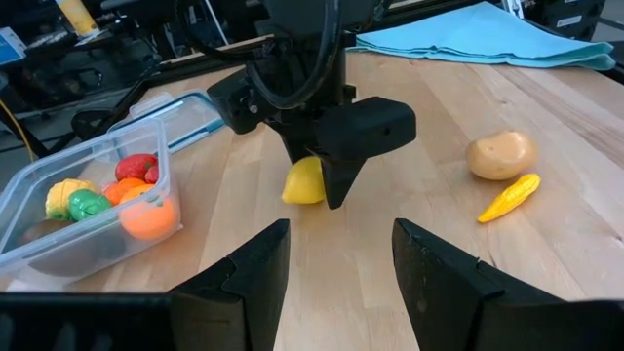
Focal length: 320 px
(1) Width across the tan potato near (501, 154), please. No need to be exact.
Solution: 39 mm
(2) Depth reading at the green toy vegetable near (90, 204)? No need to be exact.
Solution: 301 mm
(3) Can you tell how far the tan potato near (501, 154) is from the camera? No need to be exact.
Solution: 265 mm
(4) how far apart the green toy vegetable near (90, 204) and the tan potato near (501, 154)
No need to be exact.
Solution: 378 mm
